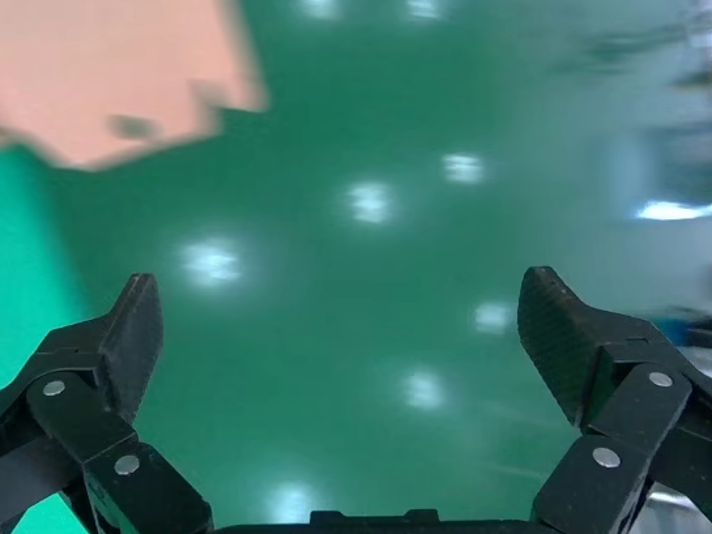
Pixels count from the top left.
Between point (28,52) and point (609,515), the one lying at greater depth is point (28,52).
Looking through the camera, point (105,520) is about 8.0cm away.
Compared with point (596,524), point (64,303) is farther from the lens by 35.6cm.
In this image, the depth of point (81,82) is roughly 43.8cm.
